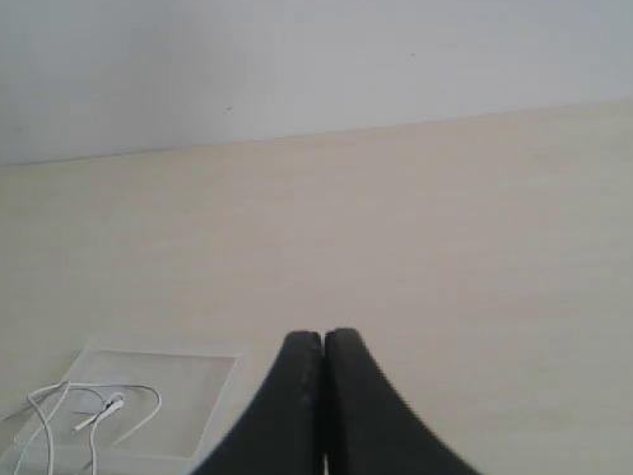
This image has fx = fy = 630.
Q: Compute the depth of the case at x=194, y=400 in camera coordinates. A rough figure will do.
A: 39 centimetres.
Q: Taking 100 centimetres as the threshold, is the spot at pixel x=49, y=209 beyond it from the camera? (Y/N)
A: N.
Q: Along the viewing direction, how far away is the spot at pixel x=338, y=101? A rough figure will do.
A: 69 centimetres.
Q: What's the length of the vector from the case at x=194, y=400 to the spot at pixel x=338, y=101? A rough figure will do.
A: 41 centimetres.
